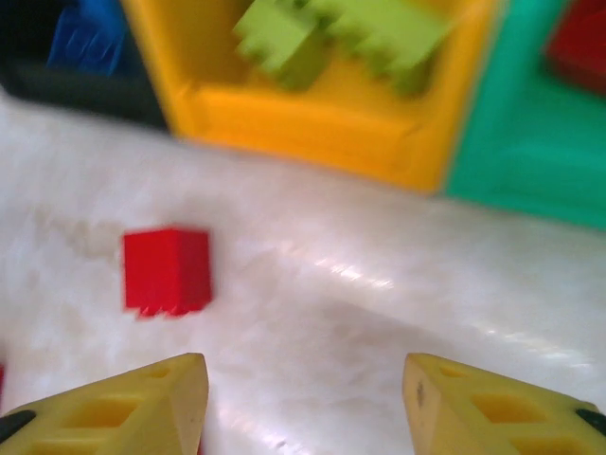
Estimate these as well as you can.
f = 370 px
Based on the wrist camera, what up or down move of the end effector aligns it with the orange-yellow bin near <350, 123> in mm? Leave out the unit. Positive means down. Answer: -48
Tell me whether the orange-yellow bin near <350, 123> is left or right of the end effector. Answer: right
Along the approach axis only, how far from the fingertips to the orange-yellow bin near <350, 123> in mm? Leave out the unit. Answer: 75
